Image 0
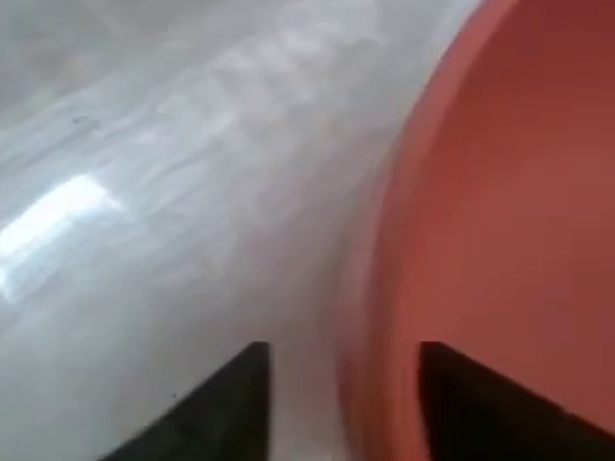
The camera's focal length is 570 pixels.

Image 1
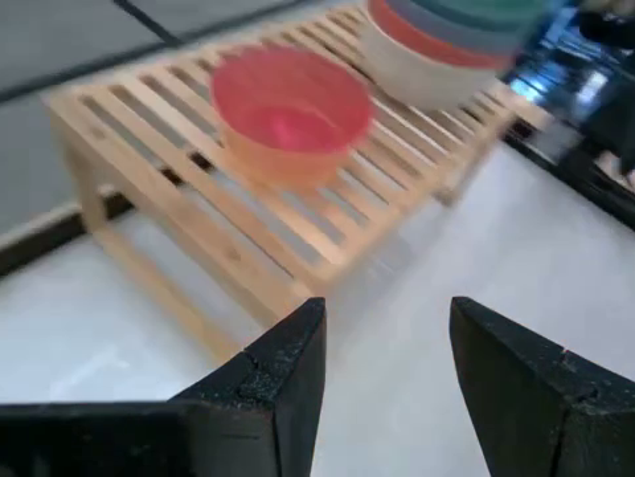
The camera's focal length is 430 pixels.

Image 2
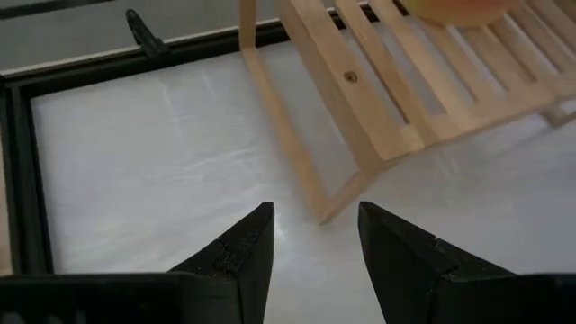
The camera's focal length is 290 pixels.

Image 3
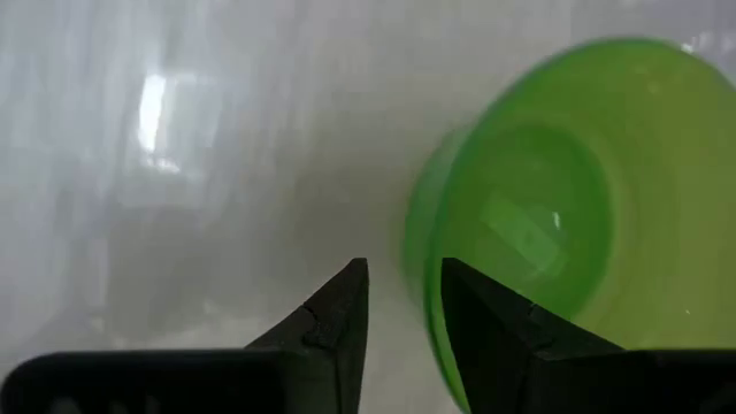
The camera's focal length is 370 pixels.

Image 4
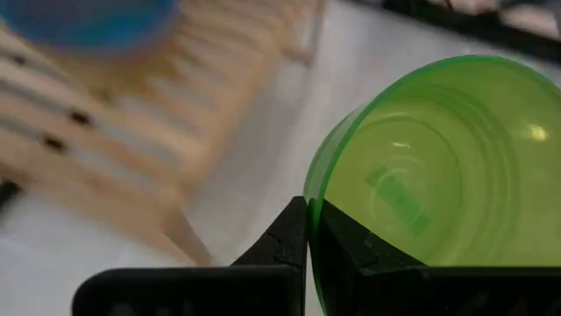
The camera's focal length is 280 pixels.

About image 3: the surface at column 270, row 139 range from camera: 13 cm
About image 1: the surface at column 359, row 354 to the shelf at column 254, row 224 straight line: 22 cm
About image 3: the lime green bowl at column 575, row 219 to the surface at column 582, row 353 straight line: 12 cm
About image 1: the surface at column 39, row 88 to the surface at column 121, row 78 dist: 175 cm
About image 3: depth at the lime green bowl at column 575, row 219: 16 cm
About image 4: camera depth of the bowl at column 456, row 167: 15 cm
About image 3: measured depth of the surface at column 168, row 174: 12 cm
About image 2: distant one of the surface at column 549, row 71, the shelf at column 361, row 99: The surface at column 549, row 71
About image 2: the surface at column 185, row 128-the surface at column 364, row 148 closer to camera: The surface at column 364, row 148
